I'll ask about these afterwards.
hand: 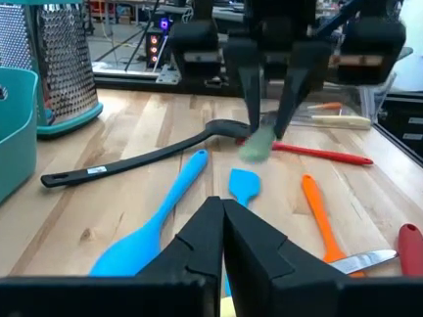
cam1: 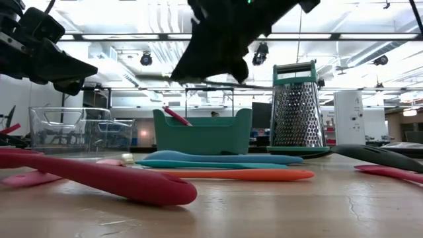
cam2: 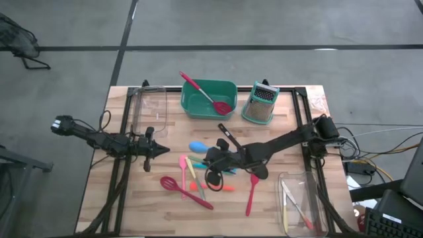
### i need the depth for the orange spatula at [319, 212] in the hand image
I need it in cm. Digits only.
36.6

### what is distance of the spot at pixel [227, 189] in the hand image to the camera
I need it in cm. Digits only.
39.8

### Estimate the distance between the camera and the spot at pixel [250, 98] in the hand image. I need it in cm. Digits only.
25.3

